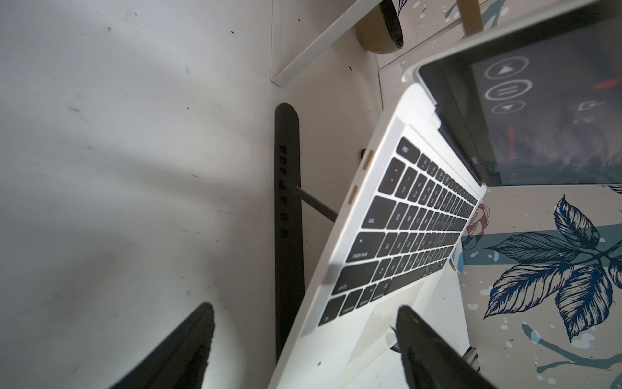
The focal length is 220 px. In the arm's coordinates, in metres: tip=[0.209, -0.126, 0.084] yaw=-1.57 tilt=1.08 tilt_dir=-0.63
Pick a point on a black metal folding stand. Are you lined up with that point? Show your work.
Black metal folding stand: pixel (288, 192)
Where the gripper would land if lowered straight down: (297, 311)
Offset right in the picture ≈ 0.047 m (measured in the arm's xy plane; from this camera angle, the point appears left of the landing spot)
Offset up in the picture ≈ 0.078 m
Picture right, in the arm's axes = (cos(yaw), sin(yaw)) = (cos(-1.57), sin(-1.57)) = (0.001, -1.000)
Picture up, in the arm's axes = (-sin(yaw), cos(yaw)) = (1.000, 0.001)
Move = offset right · picture right + offset up · picture up = 0.047 · (0.001, -1.000) + 0.078 · (1.000, 0.001) = (0.078, -0.047) m
Target = tip + move = (0.209, -0.126) + (0.078, -0.047) = (0.287, -0.173) m
Distance to move = √(0.078² + (-0.047)²) = 0.091 m
Lined up (within 0.02 m)? 0.091 ≥ 0.02, so no
